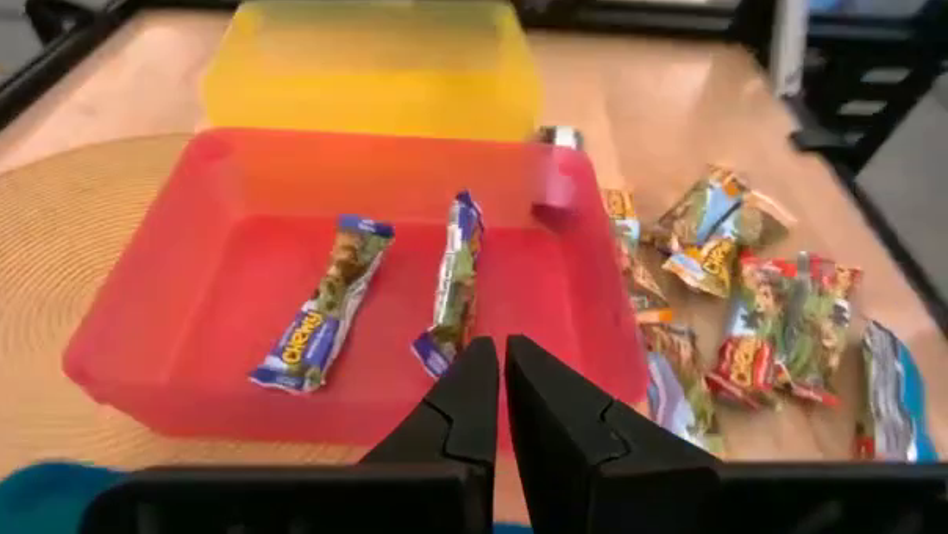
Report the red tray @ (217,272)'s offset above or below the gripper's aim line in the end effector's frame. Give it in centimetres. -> Down: 6.5 cm
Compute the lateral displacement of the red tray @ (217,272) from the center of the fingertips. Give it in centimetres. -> Left: 16.5 cm
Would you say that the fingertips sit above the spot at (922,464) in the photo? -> Yes
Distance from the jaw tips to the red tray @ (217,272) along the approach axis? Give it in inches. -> About 8.5 in
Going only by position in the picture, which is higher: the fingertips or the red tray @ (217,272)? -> The red tray @ (217,272)
